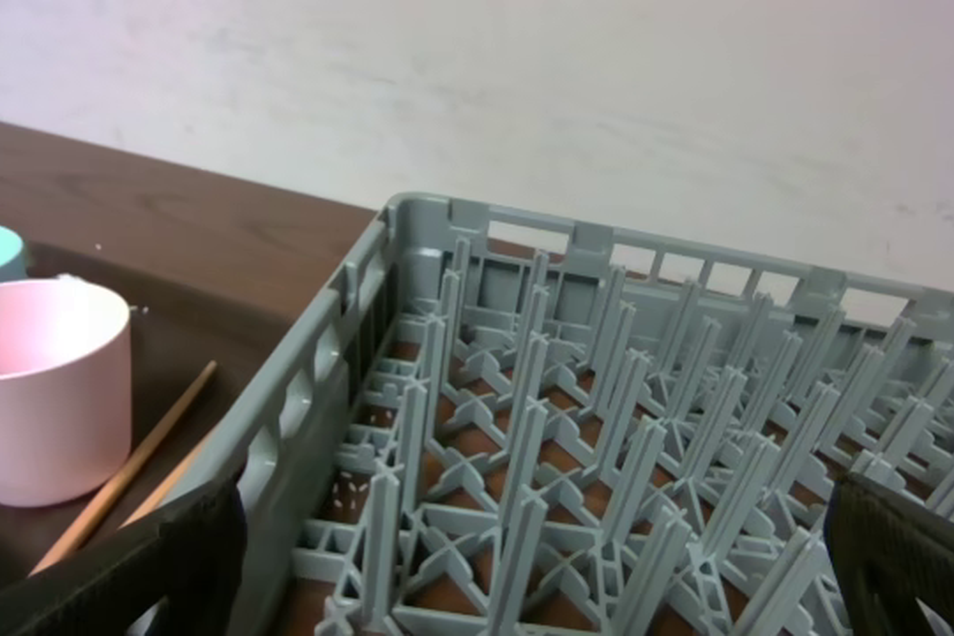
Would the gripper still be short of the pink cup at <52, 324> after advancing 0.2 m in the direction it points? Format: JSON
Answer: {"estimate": false}
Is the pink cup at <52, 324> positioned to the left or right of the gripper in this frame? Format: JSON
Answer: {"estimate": "left"}
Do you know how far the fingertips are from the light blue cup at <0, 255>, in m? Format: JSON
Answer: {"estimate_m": 0.326}
